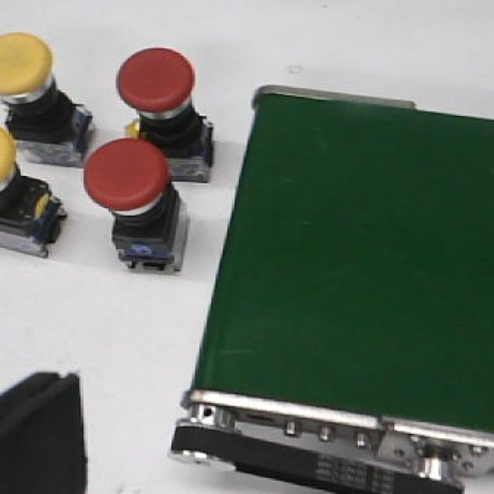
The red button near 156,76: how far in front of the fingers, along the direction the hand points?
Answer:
~26.6 centimetres.
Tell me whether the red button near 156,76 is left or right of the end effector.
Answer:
Left.
